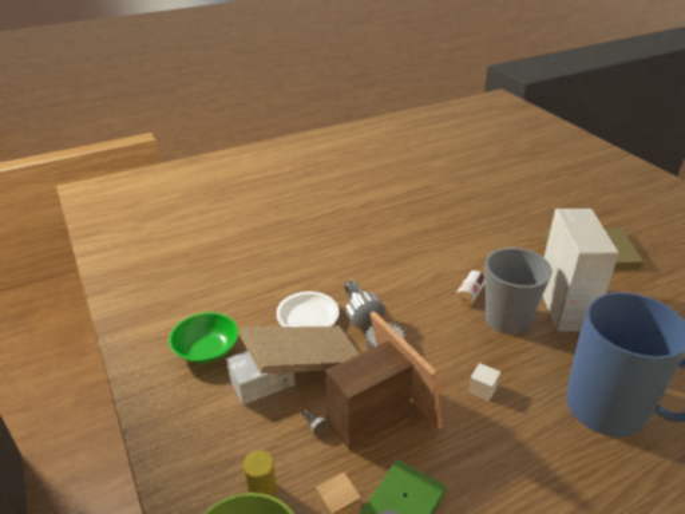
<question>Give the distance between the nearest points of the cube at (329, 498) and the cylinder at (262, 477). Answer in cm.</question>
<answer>4.2</answer>
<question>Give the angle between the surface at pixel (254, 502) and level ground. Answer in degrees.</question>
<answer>83</answer>
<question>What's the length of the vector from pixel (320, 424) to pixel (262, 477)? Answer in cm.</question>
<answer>10.2</answer>
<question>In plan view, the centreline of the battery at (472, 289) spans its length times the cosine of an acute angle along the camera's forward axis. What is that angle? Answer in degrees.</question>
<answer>29</answer>
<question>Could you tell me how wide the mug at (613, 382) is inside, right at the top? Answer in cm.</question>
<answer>9.3</answer>
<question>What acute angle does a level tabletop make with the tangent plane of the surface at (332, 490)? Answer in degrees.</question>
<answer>0</answer>
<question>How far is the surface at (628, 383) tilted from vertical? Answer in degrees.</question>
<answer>1</answer>
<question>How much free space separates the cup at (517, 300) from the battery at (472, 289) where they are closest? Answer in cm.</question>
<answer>1.7</answer>
